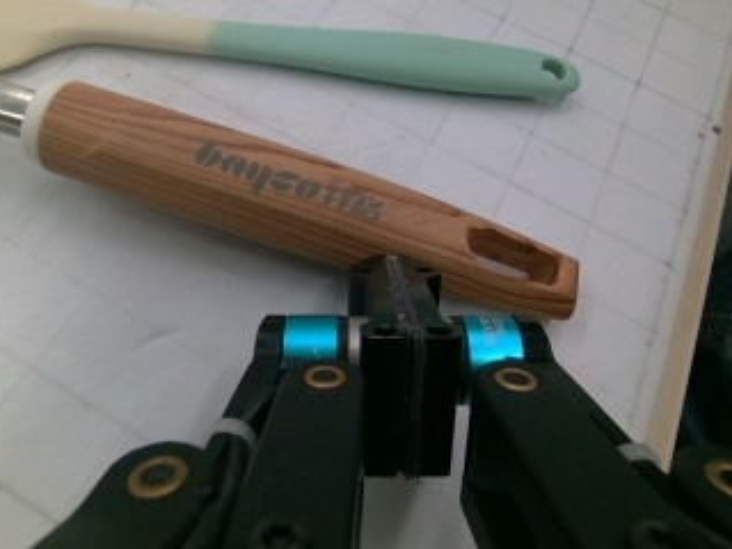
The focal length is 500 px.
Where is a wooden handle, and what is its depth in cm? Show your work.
Pixel: (213, 174)
Edge pixels: (43, 119), (574, 291)
Size in the image = √((574 - 43)² + (291 - 119)²) = 558 px
True size ≈ 11.4 cm
Depth = focal length × true size / size in the image = 500 × 11.4 / 558 = 10.2 cm
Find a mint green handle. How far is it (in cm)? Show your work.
Pixel: (426, 62)
Edge pixels: (213, 33), (578, 81)
Size in the image = √((578 - 213)² + (81 - 33)²) = 368 px
True size ≈ 10.4 cm
Depth = focal length × true size / size in the image = 500 × 10.4 / 368 = 14.1 cm
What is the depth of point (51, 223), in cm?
11.3
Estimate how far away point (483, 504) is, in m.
0.068
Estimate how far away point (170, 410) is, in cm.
10.0
